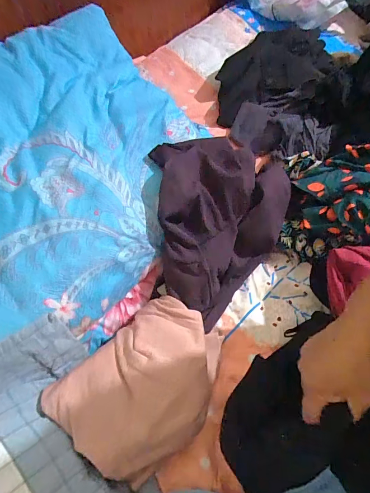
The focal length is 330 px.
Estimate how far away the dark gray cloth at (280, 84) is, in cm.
76.1
